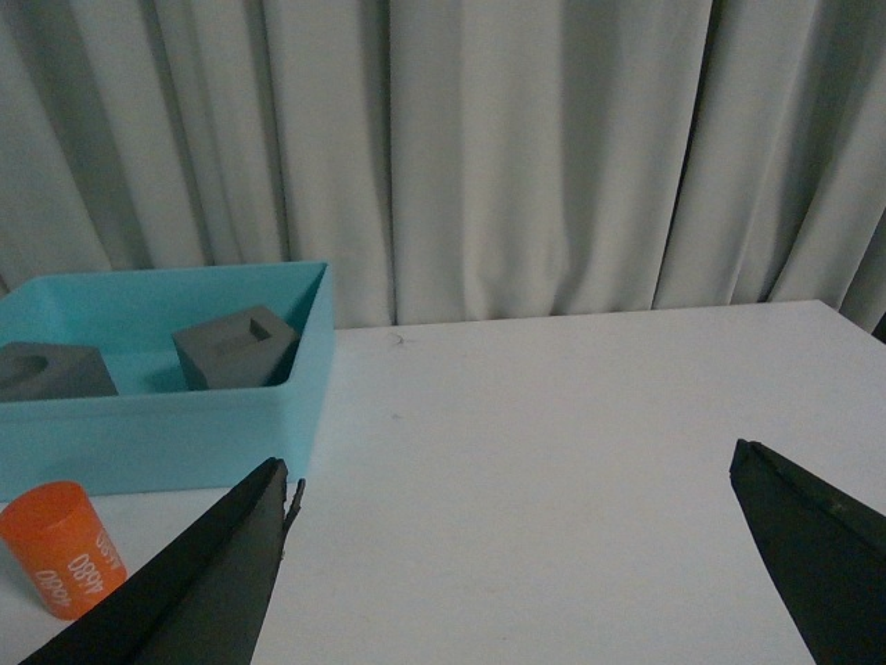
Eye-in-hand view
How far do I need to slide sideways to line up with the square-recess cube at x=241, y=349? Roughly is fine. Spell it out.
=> One hundred eighty-seven millimetres to the left.
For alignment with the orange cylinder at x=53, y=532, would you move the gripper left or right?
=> Left.
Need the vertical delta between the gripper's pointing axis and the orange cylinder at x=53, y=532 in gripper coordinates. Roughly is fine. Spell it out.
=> One hundred eighty-four millimetres down.
